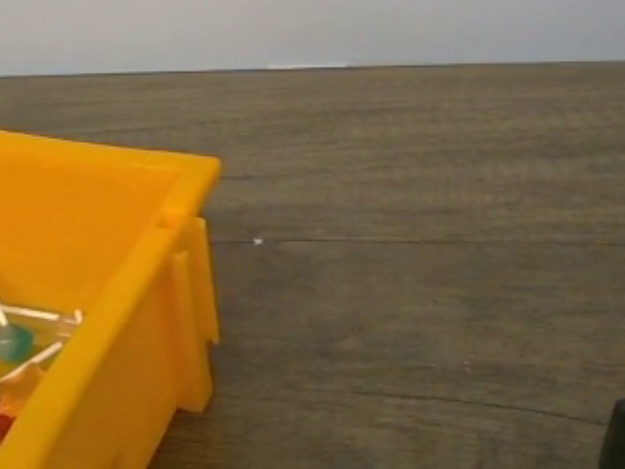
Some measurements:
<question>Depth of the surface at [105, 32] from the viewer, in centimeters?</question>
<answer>49.4</answer>
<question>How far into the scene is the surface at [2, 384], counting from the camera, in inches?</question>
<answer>10.0</answer>
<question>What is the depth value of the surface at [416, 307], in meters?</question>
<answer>0.295</answer>
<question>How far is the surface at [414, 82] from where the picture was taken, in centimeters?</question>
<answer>44.3</answer>
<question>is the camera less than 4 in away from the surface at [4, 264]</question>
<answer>no</answer>
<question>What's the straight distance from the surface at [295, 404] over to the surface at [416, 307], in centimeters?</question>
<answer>6.4</answer>
